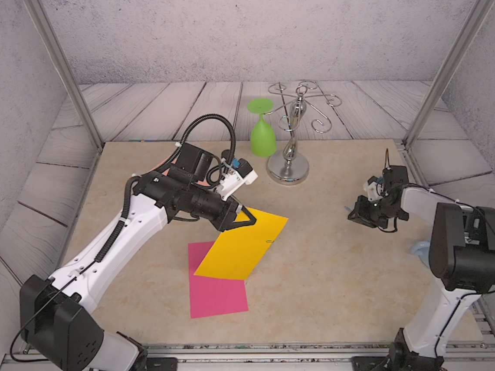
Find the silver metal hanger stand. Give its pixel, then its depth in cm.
(306, 94), 92.5 cm
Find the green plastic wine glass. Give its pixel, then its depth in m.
(263, 144), 1.016 m
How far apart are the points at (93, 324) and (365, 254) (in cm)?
76.2
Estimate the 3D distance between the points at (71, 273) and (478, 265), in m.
0.603
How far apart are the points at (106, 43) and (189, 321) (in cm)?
81.7
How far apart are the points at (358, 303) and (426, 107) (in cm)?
70.4
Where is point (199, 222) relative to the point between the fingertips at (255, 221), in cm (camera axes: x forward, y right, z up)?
-5.1, -11.7, 0.7
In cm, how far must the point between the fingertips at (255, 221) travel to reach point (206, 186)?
14.2
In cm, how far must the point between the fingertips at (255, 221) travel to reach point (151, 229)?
26.8
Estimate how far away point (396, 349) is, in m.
0.669
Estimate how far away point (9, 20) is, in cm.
79.5
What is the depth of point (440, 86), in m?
1.057
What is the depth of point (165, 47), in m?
0.991
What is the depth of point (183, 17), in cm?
92.1
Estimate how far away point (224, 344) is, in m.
0.813
